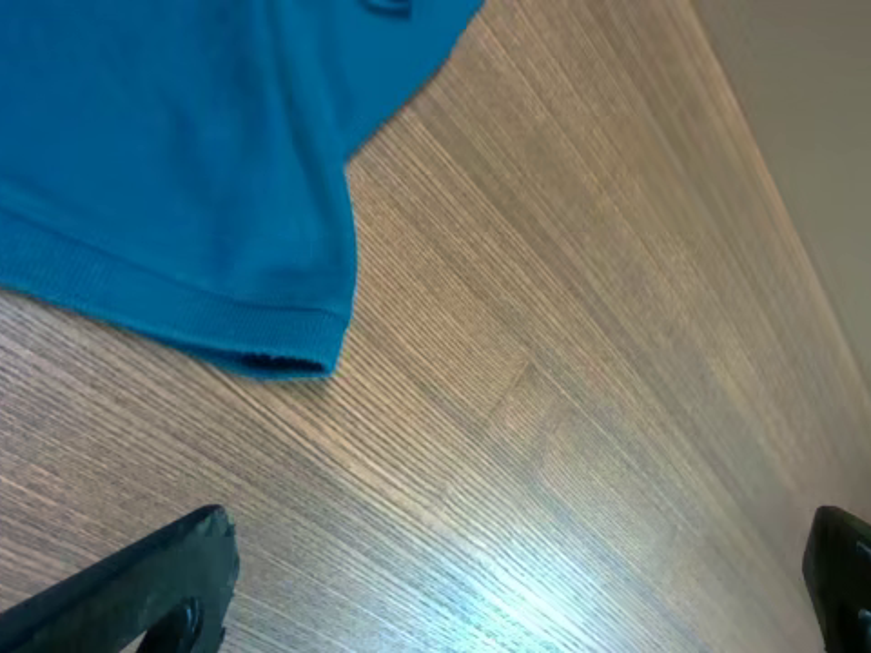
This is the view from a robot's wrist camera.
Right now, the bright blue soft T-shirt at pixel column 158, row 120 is 17.2 cm from the gripper tips.
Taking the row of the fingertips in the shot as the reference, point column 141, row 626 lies below it.
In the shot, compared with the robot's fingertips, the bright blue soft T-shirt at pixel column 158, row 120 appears higher.
